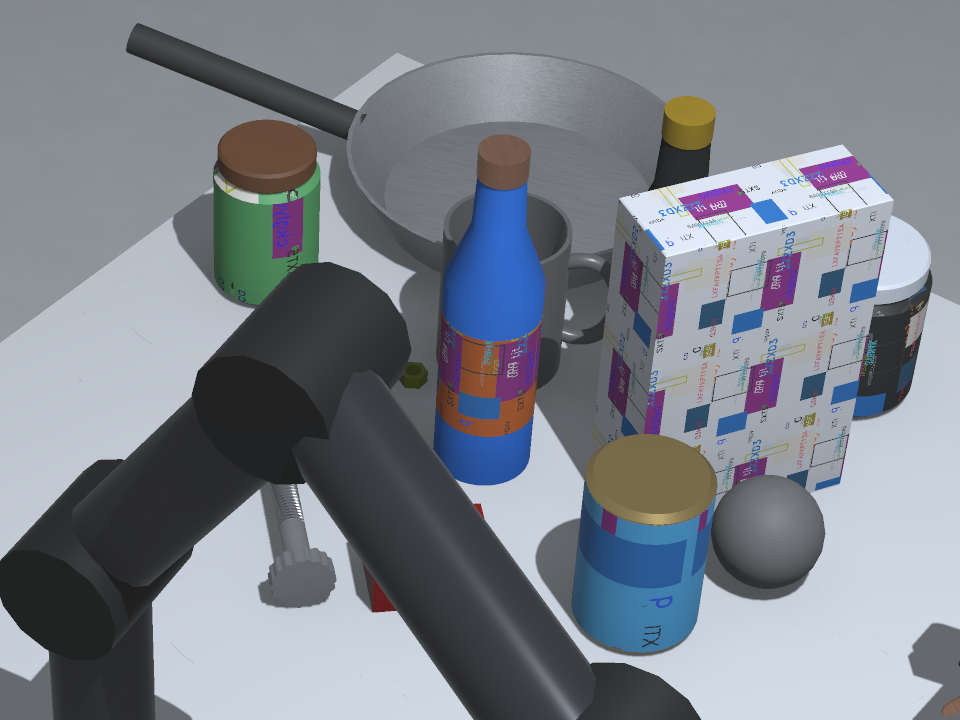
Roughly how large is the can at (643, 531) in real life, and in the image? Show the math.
Real span ~ 12.6 cm
Edge pixels: (629, 652), (656, 435)
Span in the image = sqrt((656 - 629)**2 + (652 - 435)**2) = 219 px
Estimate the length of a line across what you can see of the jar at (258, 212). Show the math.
Real span ~ 6.8 cm
Edge pixels: (213, 212), (319, 212)
Span in the image = 319 - 213 = 106 px
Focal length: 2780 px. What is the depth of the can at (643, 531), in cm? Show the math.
Depth = focal length * real span / span in the image = 2780 * 12.6 / 219 = 159.9 cm
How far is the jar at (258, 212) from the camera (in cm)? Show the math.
Depth = focal length * real span / span in the image = 2780 * 6.8 / 106 = 178.3 cm
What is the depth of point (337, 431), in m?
1.171
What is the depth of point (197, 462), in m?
1.237
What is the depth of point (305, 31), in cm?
358.7
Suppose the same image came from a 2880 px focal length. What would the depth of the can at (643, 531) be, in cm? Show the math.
Depth = focal length * real span / span in the image = 2880 * 12.6 / 219 = 165.7 cm
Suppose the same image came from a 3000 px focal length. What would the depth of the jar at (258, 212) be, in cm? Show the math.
Depth = focal length * real span / span in the image = 3000 * 6.8 / 106 = 192.5 cm
